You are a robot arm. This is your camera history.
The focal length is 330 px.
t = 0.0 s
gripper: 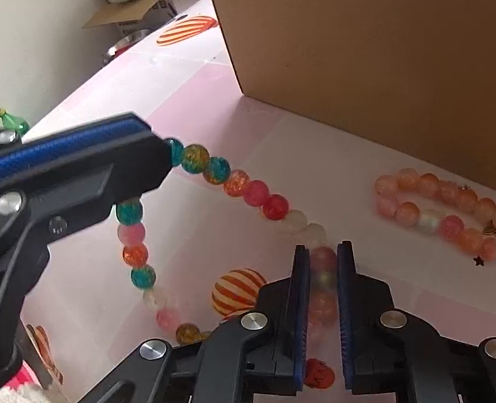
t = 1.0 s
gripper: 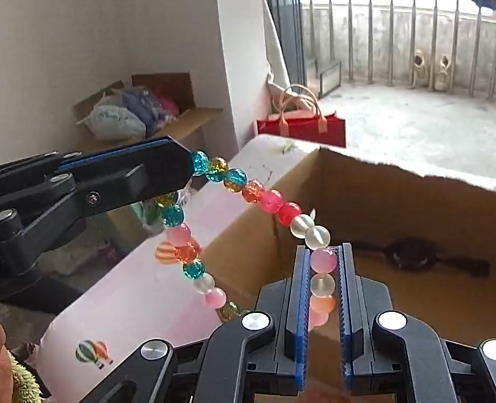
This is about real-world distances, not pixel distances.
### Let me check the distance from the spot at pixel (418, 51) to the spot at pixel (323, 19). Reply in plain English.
Straight-line distance, the spot at pixel (418, 51) to the spot at pixel (323, 19): 79.2 centimetres.

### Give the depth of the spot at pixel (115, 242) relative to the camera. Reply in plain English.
The camera is separated from the spot at pixel (115, 242) by 118.2 centimetres.

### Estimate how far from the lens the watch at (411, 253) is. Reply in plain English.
Looking through the camera, the watch at (411, 253) is about 36.4 centimetres away.

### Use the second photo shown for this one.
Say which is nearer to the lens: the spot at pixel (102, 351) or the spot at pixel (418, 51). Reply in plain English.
Of the spot at pixel (102, 351) and the spot at pixel (418, 51), the shallower in depth is the spot at pixel (102, 351).

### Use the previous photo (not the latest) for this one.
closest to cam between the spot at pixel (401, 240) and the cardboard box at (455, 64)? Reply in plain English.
For the spot at pixel (401, 240) versus the cardboard box at (455, 64), closer to the camera is the cardboard box at (455, 64).

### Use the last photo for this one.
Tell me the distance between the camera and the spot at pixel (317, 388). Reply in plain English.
Relative to the camera, the spot at pixel (317, 388) sits at a depth of 27.3 centimetres.

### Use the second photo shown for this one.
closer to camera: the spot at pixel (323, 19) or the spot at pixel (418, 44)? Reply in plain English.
Between the spot at pixel (418, 44) and the spot at pixel (323, 19), the nearer to the camera turns out to be the spot at pixel (418, 44).

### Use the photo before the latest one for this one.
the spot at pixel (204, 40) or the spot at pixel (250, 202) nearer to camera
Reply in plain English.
Between the spot at pixel (204, 40) and the spot at pixel (250, 202), the one that comes first in depth is the spot at pixel (250, 202).

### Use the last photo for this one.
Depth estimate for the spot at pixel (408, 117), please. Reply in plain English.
The estimated depth of the spot at pixel (408, 117) from the camera is 181.5 centimetres.

